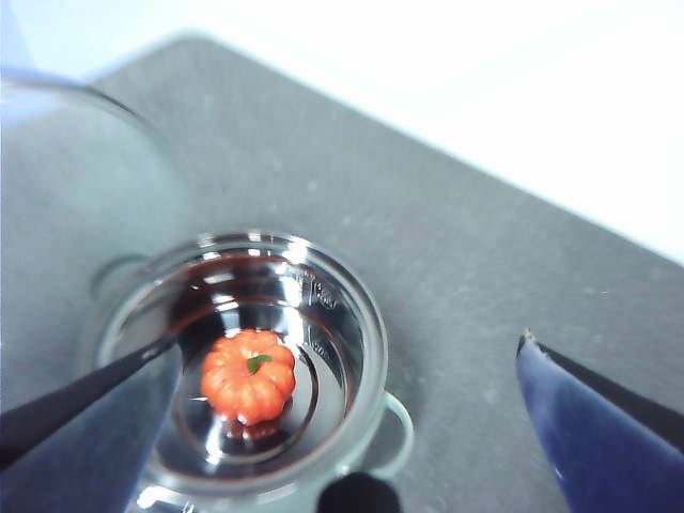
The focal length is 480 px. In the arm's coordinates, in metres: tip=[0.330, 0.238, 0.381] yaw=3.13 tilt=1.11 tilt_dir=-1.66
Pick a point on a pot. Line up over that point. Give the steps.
Pot: pixel (367, 310)
Spot straight below the gripper: below the picture
Gap right in the picture ≈ 0.048 m
Gap up in the picture ≈ 0.173 m
Picture right, in the arm's axes = (cos(yaw), sin(yaw)) = (cos(3.13), sin(3.13)) = (-1.000, 0.012)
Picture up, in the arm's axes = (-sin(yaw), cos(yaw)) = (-0.012, -1.000)
Move = gap right × picture right + gap up × picture up = 0.048 × (-1.000, 0.012) + 0.173 × (-0.012, -1.000) = (-0.050, -0.172) m
Goal = tip + move = (0.330, 0.238) + (-0.050, -0.172) = (0.280, 0.066) m
Distance to move = √((-0.050)² + (-0.172)²) = 0.179 m
Lined up to begin with (within 0.02 m)? 0.179 ≥ 0.02, so no
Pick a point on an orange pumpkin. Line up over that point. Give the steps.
Orange pumpkin: pixel (249, 376)
Spot straight below the gripper: below the picture
Gap right in the picture ≈ -0.045 m
Gap up in the picture ≈ 0.119 m
Picture right, in the arm's axes = (cos(yaw), sin(yaw)) = (cos(3.13), sin(3.13)) = (-1.000, 0.012)
Picture up, in the arm's axes = (-sin(yaw), cos(yaw)) = (-0.012, -1.000)
Move = gap right × picture right + gap up × picture up = -0.045 × (-1.000, 0.012) + 0.119 × (-0.012, -1.000) = (0.044, -0.120) m
Goal = tip + move = (0.330, 0.238) + (0.044, -0.120) = (0.374, 0.118) m
Distance to move = √(0.044² + (-0.120)²) = 0.128 m
Lined up to begin with (within 0.02 m)? 0.128 ≥ 0.02, so no
